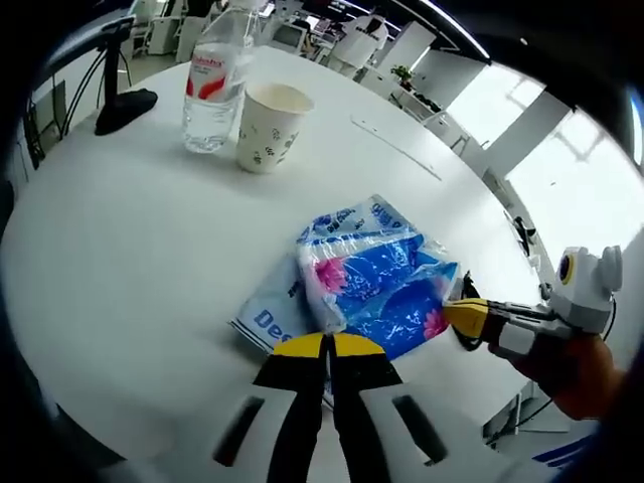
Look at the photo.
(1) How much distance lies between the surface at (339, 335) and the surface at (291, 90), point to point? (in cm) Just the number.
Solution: 22.3
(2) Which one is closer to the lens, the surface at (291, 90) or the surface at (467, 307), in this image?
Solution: surface at (467, 307)
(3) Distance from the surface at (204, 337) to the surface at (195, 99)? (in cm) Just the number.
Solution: 19.0
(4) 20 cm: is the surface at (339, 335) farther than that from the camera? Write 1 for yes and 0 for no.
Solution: 0
